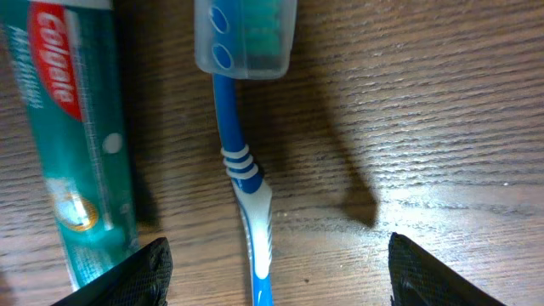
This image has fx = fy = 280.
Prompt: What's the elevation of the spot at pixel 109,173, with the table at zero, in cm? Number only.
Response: 1.5

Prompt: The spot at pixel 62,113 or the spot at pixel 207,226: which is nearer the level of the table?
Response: spot at pixel 207,226

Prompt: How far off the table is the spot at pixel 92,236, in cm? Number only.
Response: 1.8

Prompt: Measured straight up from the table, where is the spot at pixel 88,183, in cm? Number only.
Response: 1.9

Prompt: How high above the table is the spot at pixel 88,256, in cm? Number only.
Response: 1.6

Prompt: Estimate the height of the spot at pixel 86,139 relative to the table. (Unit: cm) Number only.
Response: 1.9

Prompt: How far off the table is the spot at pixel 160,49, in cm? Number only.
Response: 0.0

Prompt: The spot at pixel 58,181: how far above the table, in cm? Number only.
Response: 1.9

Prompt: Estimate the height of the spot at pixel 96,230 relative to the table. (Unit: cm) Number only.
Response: 1.8

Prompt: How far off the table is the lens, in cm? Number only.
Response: 8.5

